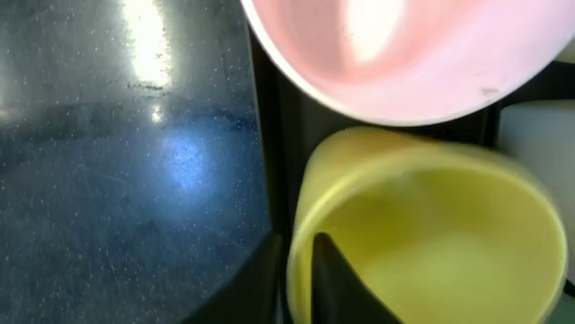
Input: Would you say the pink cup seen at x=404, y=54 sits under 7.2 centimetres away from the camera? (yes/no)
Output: no
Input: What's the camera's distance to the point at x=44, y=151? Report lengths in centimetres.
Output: 15 centimetres
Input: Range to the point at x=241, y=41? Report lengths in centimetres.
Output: 14 centimetres
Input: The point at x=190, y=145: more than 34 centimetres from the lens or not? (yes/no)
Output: no
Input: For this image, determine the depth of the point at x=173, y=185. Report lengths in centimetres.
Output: 16 centimetres
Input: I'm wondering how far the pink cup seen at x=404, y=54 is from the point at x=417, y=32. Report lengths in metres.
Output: 0.01 metres
